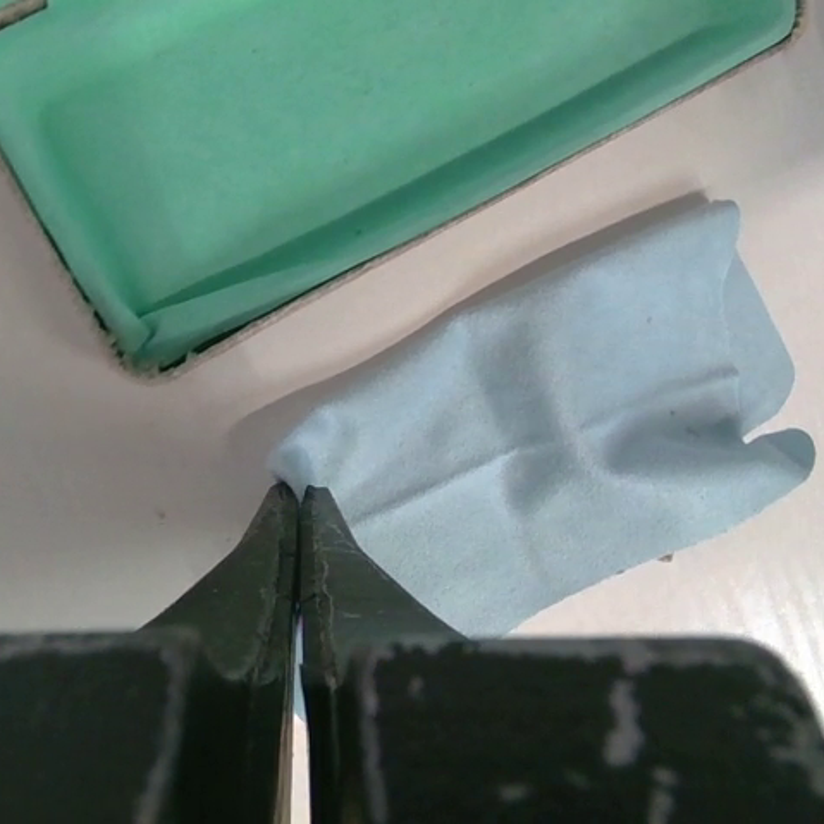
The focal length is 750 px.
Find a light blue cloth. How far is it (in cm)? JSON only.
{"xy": [530, 455], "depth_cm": 16.2}
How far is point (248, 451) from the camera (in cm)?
15.2
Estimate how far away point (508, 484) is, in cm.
16.2
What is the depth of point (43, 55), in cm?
12.9
